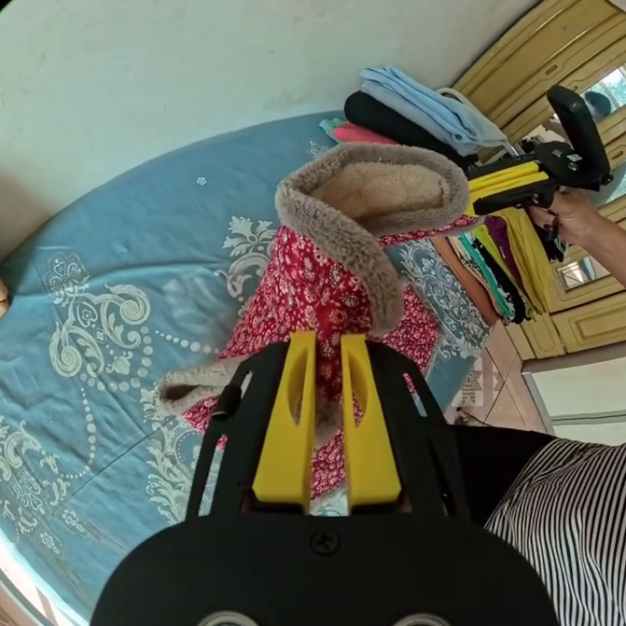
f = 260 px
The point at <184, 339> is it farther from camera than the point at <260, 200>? nope
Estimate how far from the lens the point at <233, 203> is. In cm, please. about 63.1 cm
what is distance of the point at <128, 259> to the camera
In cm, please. about 50.8 cm
